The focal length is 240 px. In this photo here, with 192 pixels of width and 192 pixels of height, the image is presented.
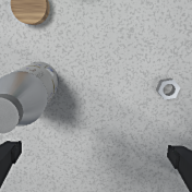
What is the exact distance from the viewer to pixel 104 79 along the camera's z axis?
13.55 inches

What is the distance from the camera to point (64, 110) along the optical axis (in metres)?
0.354

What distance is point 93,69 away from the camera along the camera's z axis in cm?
34.1

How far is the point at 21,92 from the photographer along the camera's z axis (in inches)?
8.29

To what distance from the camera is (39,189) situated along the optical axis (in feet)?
1.257

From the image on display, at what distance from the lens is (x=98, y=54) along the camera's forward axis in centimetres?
33.6
